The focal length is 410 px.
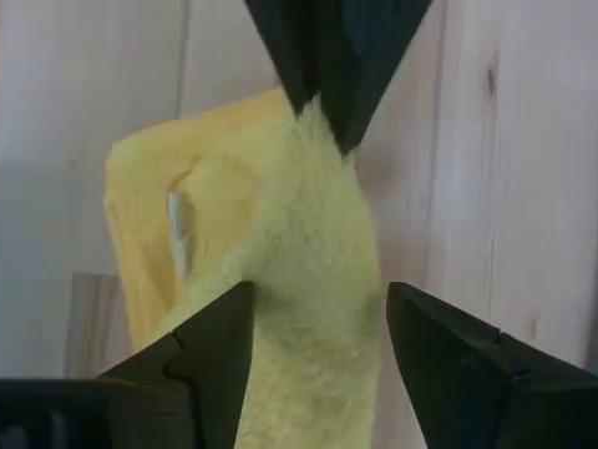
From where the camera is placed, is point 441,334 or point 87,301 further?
point 87,301

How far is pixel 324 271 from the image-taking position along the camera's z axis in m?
0.10

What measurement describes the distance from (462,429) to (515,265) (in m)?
0.14

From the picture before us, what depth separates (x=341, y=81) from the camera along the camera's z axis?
0.09m

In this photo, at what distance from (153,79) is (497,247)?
0.18 m

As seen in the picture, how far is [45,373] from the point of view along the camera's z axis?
0.615 ft

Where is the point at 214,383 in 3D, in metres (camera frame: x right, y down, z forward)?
(-0.014, 0.026, 0.066)

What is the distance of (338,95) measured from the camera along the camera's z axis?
0.301ft

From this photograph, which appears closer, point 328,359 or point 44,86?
point 328,359

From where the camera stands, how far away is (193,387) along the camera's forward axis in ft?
0.19

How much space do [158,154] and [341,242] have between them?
112 mm

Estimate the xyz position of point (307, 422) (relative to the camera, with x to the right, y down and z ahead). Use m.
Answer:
(0.002, 0.054, 0.110)

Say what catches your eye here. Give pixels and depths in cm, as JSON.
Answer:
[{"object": "raised yellow ridge", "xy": [312, 237], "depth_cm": 10.0}]

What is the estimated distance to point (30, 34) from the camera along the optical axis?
193 millimetres

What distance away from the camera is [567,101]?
19.3 cm

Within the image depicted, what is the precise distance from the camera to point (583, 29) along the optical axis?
19.4 centimetres

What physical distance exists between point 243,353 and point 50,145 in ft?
0.54

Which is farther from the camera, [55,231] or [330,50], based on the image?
[55,231]
